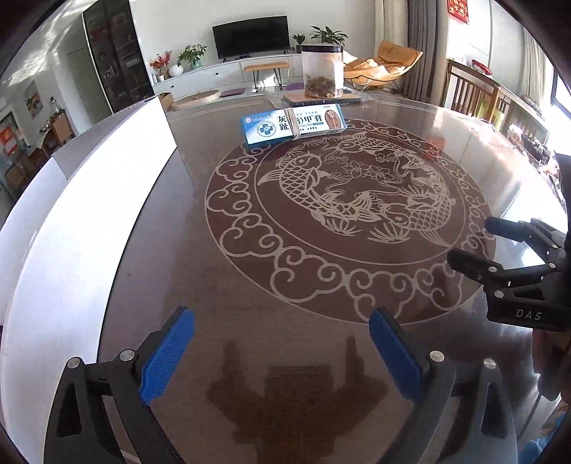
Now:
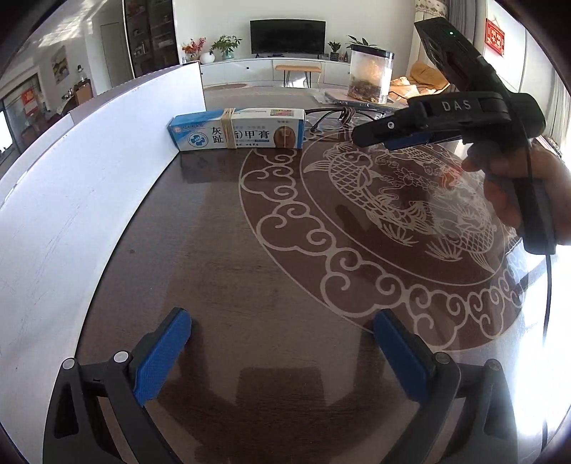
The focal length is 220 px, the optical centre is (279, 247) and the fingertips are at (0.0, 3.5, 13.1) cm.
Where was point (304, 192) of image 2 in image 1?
[258, 203]
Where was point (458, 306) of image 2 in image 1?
[403, 283]
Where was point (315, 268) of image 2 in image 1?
[266, 267]
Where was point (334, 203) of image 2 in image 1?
[283, 209]
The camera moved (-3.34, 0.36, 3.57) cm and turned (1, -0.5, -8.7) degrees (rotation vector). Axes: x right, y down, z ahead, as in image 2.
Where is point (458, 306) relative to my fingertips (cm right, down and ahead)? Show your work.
In image 1: (403, 283)
Lens distortion: too large to triangulate
Estimated depth ≈ 11.3 cm
Right of the camera ≈ 12.6 cm
Down from the camera ≈ 4.1 cm
Offset = (right, down, depth) − fingertips = (12.6, 4.1, 11.3) − (0.0, 3.5, 13.1) = (12.6, 0.6, -1.8) cm
Between the fingers? no
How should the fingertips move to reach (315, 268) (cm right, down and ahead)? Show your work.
In image 1: (266, 267)
Lens distortion: small
Corrected for the turn = (266, 267) rotated by (-1, 0.5, 8.7) degrees = (265, 269)
Parallax in x = 265 − 315 = -50 px
Pixels from centre = 265 − 279 = -14 px
Depth = (focal length × move right − pixels from centre × move ahead) / parallax = (220 × (-3.34) − (-14) × 3.57) / (-50) = (-734.8 − (-49.98)) / (-50) = -684.82 / (-50) = 13.7 cm
Right of the camera = (x − centre x) × depth / focal length = (315 − 279) × 13.7 / 220 = 2.2 cm
Down from the camera = (y − centre y) × depth / focal length = (268 − 247) × 13.7 / 220 = 1.3 cm
Offset = (right, down, depth) − fingertips = (2.2, 1.3, 13.7) − (0.0, 3.5, 13.1) = (2.2, -2.2, 0.6) cm
Between the fingers? no
